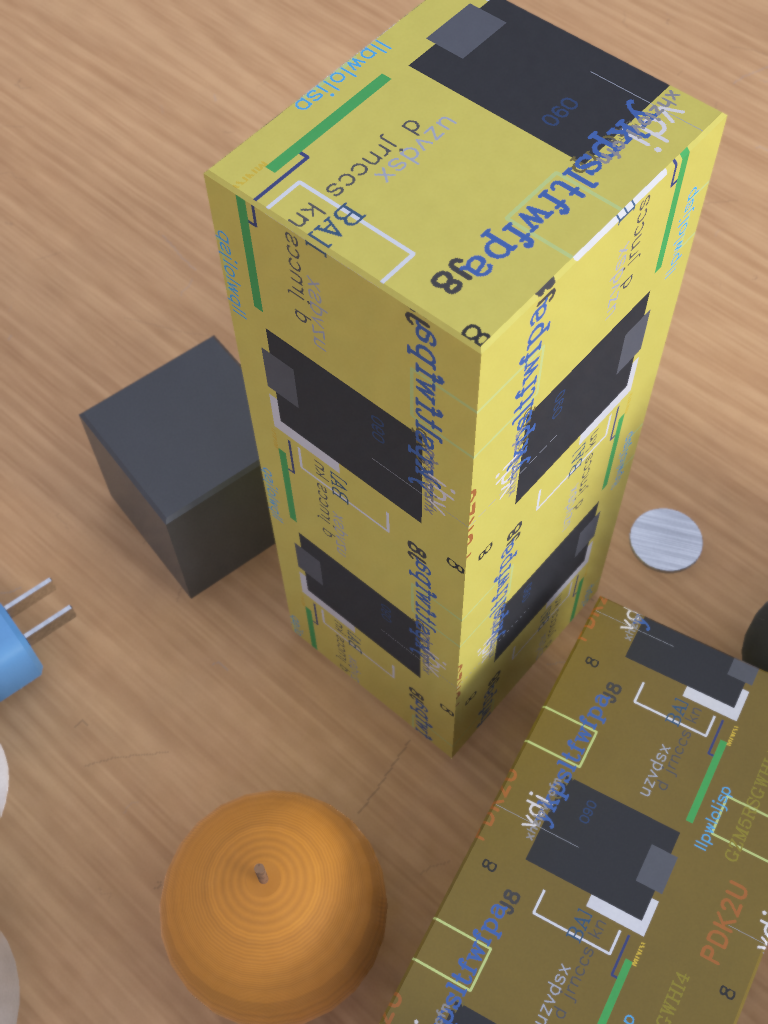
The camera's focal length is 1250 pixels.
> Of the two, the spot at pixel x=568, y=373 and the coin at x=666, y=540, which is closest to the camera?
the spot at pixel x=568, y=373
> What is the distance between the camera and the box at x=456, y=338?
around 21.5 centimetres
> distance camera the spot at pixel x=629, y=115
around 24.1 centimetres
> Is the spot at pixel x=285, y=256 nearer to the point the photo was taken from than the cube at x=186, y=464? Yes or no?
yes
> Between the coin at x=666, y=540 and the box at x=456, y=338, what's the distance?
around 22.7 centimetres
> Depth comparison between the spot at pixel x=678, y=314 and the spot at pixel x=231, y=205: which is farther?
the spot at pixel x=678, y=314
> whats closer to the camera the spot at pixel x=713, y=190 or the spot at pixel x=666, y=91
the spot at pixel x=666, y=91
